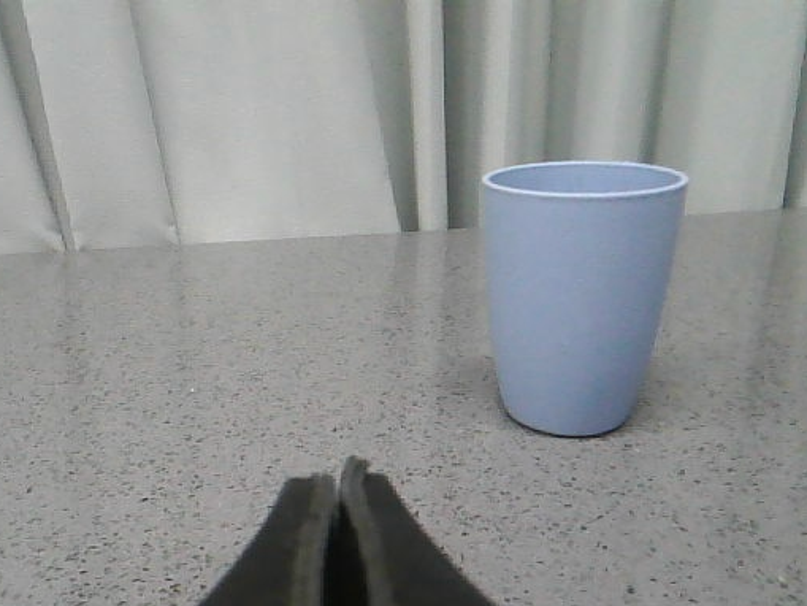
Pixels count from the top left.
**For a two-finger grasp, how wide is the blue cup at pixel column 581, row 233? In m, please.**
0.066 meters

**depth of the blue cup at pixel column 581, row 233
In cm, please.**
28.5 centimeters

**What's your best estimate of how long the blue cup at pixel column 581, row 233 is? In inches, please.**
4.7 inches

